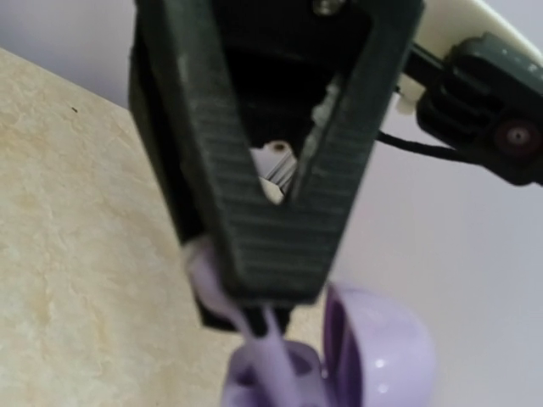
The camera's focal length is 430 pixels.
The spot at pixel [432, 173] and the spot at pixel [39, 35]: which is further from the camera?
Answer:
the spot at pixel [432, 173]
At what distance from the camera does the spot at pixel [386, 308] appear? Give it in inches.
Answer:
3.2 inches
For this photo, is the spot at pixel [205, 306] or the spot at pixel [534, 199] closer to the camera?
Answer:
the spot at pixel [205, 306]
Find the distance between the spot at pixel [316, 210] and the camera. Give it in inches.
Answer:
2.8 inches
